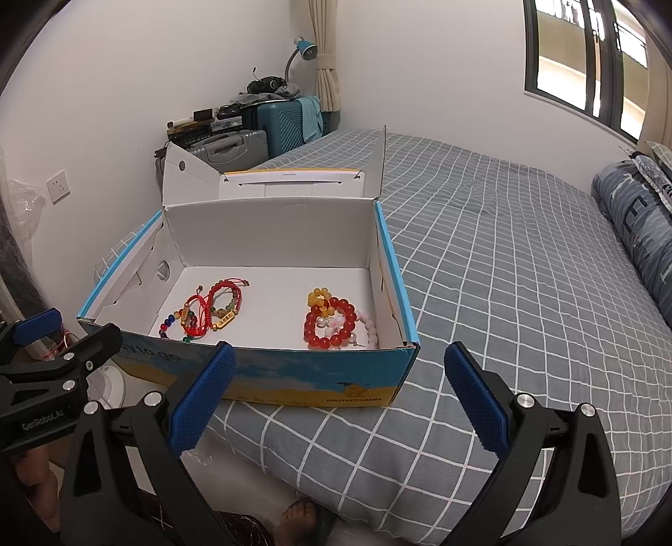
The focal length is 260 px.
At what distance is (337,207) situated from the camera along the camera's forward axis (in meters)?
0.347

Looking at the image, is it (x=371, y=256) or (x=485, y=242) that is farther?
(x=485, y=242)

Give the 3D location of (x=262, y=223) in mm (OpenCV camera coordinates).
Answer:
(-118, -74, 361)

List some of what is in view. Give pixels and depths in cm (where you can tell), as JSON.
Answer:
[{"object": "bed", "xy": [504, 273], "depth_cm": 42.1}, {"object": "rolled blue blanket", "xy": [638, 219]}]

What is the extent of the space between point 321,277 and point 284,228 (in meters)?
0.092

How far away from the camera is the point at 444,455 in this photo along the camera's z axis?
0.189m

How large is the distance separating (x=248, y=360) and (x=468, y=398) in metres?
0.151

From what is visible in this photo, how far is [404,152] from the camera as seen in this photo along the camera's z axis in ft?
3.329

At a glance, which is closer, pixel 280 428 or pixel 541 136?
pixel 280 428

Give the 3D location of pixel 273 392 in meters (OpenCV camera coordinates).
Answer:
(-0.064, 0.109, 0.215)

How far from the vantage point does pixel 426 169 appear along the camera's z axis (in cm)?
90.6

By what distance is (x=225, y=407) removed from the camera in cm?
23.8

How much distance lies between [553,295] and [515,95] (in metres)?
1.038

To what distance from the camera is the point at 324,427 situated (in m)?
0.222

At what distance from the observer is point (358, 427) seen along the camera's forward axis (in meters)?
0.222

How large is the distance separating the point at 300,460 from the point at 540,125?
1427 mm

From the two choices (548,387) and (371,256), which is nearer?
(548,387)

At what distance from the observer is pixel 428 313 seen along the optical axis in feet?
1.115
